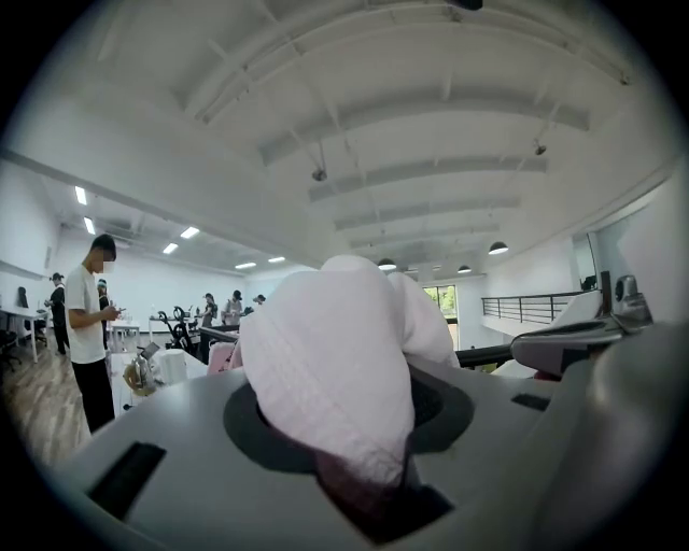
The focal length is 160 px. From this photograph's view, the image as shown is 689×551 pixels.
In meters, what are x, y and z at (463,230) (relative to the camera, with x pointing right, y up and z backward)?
(3.995, 1.426, -4.694)

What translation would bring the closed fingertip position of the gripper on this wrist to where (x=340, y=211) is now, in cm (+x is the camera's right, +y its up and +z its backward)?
(-12.5, 171.6, -410.8)

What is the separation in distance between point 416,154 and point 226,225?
3.233m

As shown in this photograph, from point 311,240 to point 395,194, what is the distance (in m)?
2.283

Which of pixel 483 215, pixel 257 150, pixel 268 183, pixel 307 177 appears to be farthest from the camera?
pixel 483 215

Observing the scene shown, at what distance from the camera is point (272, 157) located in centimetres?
213.3

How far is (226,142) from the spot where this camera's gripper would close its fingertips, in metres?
2.815

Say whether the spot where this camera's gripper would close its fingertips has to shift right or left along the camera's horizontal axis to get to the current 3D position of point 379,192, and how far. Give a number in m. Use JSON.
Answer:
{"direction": "right", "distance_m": 0.790}

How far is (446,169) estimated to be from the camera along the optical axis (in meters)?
2.549

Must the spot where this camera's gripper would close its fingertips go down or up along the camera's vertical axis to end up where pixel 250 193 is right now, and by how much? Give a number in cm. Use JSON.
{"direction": "up", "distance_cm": 124.7}

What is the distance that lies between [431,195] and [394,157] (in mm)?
1583

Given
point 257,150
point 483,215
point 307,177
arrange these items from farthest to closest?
point 483,215, point 307,177, point 257,150

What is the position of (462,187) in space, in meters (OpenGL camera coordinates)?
(2.743, 1.999, -3.061)

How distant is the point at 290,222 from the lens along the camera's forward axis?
9.862 feet

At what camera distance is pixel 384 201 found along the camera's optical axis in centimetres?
389.4

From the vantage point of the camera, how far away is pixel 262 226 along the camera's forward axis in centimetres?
236.0

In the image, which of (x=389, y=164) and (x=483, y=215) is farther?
(x=483, y=215)

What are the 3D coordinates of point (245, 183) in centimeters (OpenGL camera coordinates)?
(-144.9, 131.2, -198.6)

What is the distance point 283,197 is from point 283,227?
1.916 feet

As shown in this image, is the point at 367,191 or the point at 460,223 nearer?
the point at 367,191

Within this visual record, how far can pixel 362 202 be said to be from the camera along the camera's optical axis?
3.936 m

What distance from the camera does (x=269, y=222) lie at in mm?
2513

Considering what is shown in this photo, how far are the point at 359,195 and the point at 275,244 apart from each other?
2.252 metres

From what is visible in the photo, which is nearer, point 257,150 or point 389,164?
point 257,150

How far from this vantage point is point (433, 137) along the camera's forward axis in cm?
196.8

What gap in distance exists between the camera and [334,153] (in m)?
2.415

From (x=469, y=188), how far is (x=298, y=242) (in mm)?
4159
